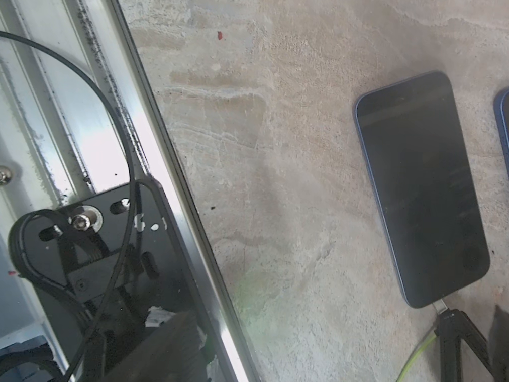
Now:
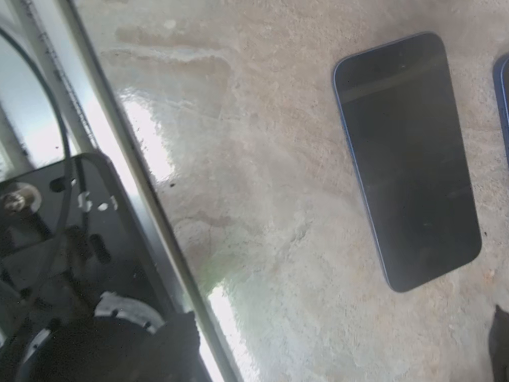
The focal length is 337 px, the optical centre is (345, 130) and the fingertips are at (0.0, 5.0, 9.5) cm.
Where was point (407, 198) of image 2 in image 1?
[421, 218]
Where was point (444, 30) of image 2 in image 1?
[450, 69]
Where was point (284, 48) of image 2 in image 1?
[311, 86]
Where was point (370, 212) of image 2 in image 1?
[388, 231]
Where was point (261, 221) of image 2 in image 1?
[290, 240]
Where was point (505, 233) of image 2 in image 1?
out of view
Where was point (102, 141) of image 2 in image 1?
[154, 168]
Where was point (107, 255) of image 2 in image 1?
[156, 271]
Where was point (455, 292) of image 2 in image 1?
[467, 308]
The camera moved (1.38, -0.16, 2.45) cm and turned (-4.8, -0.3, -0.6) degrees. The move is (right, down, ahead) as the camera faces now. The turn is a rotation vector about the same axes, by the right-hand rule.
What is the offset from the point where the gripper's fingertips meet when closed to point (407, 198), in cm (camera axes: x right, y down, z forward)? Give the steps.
Same point in image 1: (421, 218)
Lens distortion: small
Corrected for the turn = (421, 218) rotated by (4.8, 0.3, 0.6) degrees = (421, 189)
Parallax in x = 421 - 407 = 14 px
Pixels from centre = 421 - 345 = 76 px
Depth = (focal length × move right - pixels from centre × move ahead) / parallax = (337 × 1.38 - 76 × 2.45) / 14 = (465.06 - 186.2) / 14 = 278.86 / 14 = 19.9 cm
Right of the camera ≈ 3.7 cm
Down from the camera ≈ 3.8 cm
From the fingertips = (right, down, depth) - fingertips = (3.7, 3.8, 19.9) - (0.0, 5.0, 9.5) = (3.7, -1.2, 10.4) cm
Is that point where the fingertips would close? no
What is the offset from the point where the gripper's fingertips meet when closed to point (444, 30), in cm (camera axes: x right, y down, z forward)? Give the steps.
Same point in image 1: (450, 69)
Lens distortion: small, but non-square pixels can throw off triangulation
Depth by eye ≈ 20.5 cm
Right of the camera ≈ 6.1 cm
Down from the camera ≈ -5.7 cm
From the fingertips = (right, down, depth) - fingertips = (6.1, -5.7, 20.5) - (0.0, 5.0, 9.5) = (6.1, -10.7, 11.0) cm
Is that point where the fingertips would close? no
